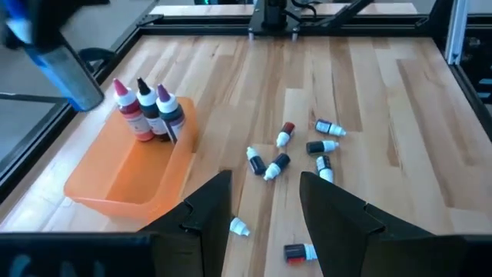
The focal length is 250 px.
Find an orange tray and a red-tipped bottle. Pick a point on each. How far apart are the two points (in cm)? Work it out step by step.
Orange tray: pixel (125, 181), depth ~ 38.3 cm
Red-tipped bottle: pixel (125, 97), depth ~ 35.9 cm
Offset across the image ~ 12.6 cm
Depth offset = 38.3 - 35.9 = 2.4 cm
Distance = sqrt(offset across the image**2 + depth offset**2) = sqrt(12.6**2 + 2.4**2) = 12.8 cm
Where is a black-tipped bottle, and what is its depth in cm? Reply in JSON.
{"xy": [146, 95], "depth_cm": 35.9}
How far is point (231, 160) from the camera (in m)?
0.394
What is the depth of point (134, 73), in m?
0.568
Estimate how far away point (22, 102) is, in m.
1.917
